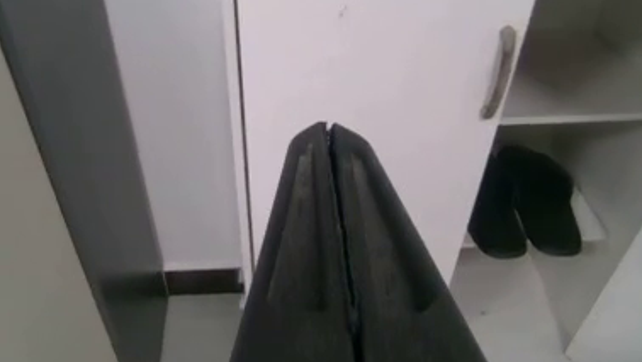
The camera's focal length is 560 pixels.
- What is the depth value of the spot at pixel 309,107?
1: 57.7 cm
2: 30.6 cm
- 1
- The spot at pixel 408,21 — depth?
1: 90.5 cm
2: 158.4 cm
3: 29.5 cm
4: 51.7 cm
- 4
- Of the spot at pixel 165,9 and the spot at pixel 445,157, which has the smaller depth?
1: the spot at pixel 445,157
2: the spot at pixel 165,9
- 1
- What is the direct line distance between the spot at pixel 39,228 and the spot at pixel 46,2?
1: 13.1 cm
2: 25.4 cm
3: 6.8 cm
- 2
